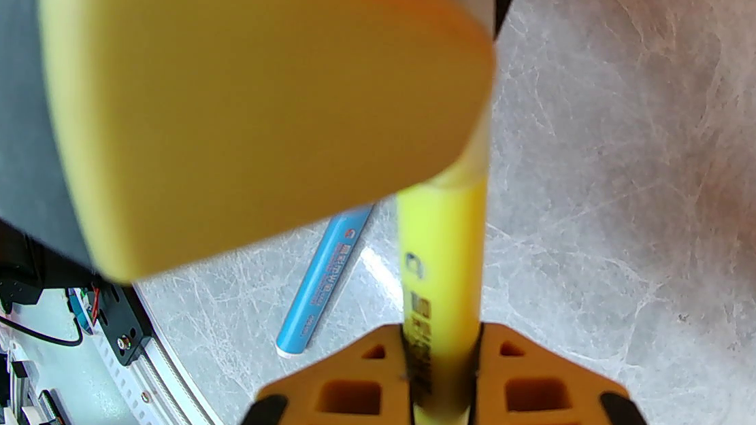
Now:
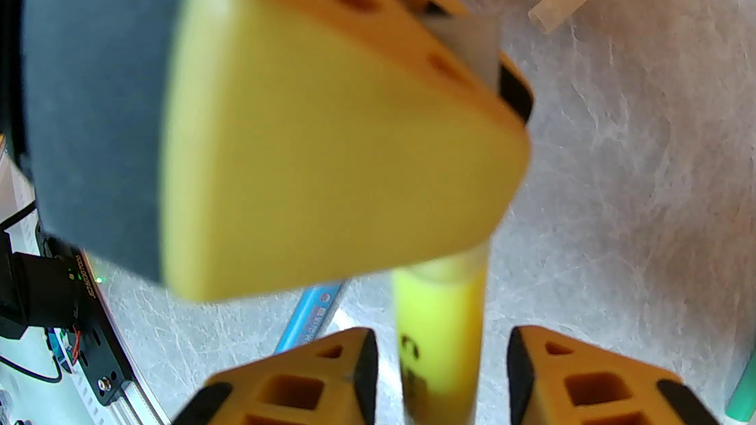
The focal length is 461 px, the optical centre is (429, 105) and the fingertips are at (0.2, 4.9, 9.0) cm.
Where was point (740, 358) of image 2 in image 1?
out of view
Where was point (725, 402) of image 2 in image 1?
out of view
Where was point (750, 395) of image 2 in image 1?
out of view
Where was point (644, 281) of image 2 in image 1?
[695, 212]
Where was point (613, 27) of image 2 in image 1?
out of view
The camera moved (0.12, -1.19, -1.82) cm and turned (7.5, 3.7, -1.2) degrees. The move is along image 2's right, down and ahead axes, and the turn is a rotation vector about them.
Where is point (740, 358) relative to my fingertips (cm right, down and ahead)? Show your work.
In image 1: out of view, so can't triangulate
Estimated depth ≈ 14.8 cm
Right of the camera ≈ 14.6 cm
Down from the camera ≈ 11.9 cm
Offset = (right, down, depth) − fingertips = (14.6, 11.9, 14.8) − (0.2, 4.9, 9.0) = (14.4, 7.0, 5.8) cm
Would closing now pinch that exact spot? no
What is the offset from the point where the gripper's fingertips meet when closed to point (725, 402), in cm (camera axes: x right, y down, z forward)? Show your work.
In image 1: out of view, so can't triangulate
Estimated depth ≈ 14.2 cm
Right of the camera ≈ 14.0 cm
Down from the camera ≈ 14.1 cm
Offset = (right, down, depth) − fingertips = (14.0, 14.1, 14.2) − (0.2, 4.9, 9.0) = (13.8, 9.2, 5.2) cm
Would closing now pinch that exact spot? no
